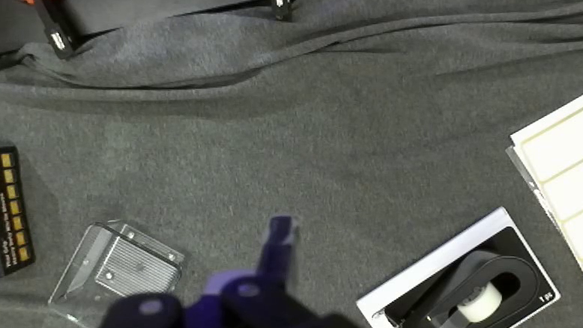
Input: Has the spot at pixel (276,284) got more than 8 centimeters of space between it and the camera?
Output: yes
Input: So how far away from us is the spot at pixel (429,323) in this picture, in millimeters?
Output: 547 millimeters from the camera.
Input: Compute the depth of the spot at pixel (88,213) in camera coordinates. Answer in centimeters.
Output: Looks like 63.3 centimeters.
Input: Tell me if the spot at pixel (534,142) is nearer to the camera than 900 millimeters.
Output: yes
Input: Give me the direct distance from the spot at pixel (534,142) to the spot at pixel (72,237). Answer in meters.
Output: It comes to 0.524 meters.
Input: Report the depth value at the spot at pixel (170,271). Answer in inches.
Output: I'd say 24.9 inches.
